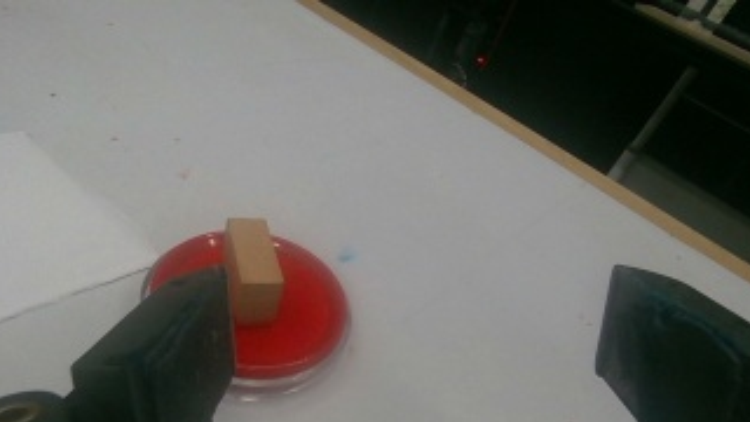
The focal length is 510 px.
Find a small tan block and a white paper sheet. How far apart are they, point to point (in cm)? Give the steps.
Small tan block: pixel (251, 254), depth ~ 18.1 cm
White paper sheet: pixel (3, 240), depth ~ 19.8 cm
Difference in the image plane ~ 10.2 cm
Depth difference = 19.8 - 18.1 = 1.7 cm
Straight-line distance = sqrt(difference in the image plane**2 + depth difference**2) = sqrt(10.2**2 + 1.7**2) = 10.3 cm
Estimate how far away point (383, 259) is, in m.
0.268
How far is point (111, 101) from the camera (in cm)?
29.4
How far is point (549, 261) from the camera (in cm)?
32.0
